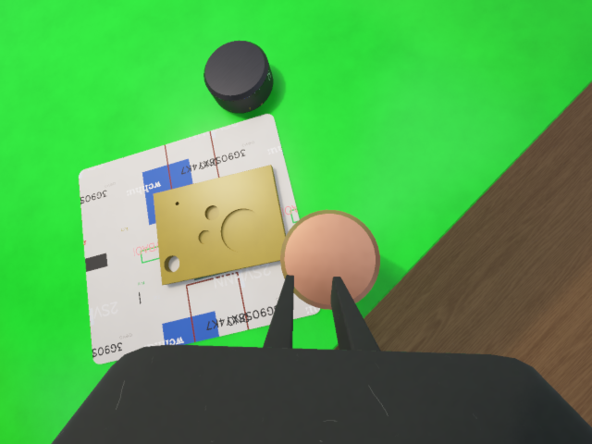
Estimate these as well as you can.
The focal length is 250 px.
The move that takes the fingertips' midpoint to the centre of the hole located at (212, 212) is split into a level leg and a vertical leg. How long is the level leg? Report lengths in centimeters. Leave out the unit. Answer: 15.2
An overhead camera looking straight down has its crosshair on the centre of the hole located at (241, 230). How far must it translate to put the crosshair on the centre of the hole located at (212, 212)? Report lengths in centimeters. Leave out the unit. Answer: 4.5
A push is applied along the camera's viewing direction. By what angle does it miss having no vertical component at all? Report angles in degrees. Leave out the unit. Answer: 78
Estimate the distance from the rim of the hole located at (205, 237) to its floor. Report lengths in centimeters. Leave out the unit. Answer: 0.4
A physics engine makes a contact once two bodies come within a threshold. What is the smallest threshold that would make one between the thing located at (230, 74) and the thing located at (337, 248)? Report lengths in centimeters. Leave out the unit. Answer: 18.2
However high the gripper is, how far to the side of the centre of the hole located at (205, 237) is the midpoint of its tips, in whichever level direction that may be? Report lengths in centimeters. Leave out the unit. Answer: 14.7
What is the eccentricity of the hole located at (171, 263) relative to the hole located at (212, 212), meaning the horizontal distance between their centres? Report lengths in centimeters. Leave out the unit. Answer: 7.8
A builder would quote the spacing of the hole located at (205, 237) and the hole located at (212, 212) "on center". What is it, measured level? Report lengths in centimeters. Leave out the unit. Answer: 3.1
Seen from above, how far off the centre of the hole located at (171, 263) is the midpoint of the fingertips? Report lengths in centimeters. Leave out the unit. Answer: 18.1
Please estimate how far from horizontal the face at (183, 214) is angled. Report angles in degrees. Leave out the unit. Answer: 0
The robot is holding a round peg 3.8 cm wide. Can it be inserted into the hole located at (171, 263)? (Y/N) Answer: N.
